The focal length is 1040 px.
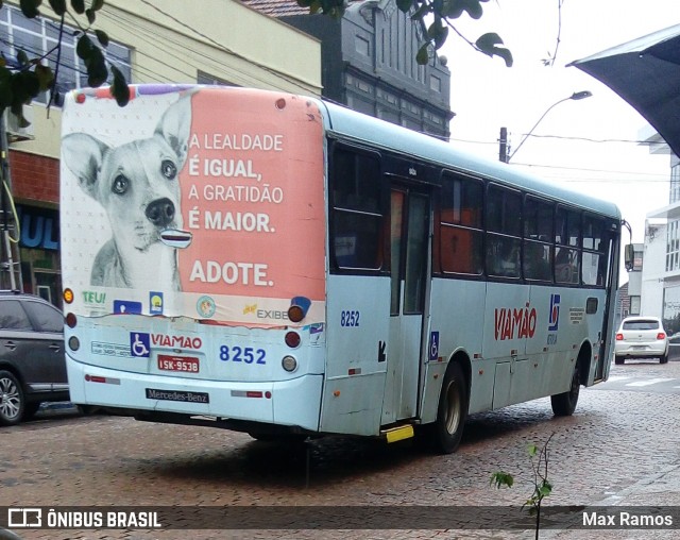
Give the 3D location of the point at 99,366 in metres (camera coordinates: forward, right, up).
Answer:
(8.95, -2.06, -0.82)

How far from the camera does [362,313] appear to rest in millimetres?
8961

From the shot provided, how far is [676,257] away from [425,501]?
6184cm

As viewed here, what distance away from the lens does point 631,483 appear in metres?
9.52

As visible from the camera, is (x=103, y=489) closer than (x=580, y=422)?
Yes

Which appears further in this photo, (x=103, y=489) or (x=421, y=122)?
(x=421, y=122)

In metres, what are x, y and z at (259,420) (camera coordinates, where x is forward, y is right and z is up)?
(8.28, -0.64, -1.19)

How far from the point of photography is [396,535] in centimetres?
729

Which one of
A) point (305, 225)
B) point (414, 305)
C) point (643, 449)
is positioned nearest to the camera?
point (305, 225)

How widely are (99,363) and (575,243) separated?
319 inches

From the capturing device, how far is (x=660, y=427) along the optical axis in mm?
14195

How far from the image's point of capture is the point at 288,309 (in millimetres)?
8297

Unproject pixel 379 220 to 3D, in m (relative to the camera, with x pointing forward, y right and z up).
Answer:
(9.30, 0.35, 0.44)

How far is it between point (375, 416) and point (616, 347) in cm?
2729

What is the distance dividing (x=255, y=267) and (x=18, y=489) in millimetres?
2560

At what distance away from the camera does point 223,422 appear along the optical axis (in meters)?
8.63

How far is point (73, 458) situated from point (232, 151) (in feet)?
11.4

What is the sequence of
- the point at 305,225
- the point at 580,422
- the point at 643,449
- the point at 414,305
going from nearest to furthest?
1. the point at 305,225
2. the point at 414,305
3. the point at 643,449
4. the point at 580,422

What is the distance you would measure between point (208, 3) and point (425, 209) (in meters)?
16.6

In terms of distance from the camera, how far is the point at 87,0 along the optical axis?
16.4 feet

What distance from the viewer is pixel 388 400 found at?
372 inches

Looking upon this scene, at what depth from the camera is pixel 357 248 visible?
8922 mm

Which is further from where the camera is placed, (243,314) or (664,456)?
(664,456)
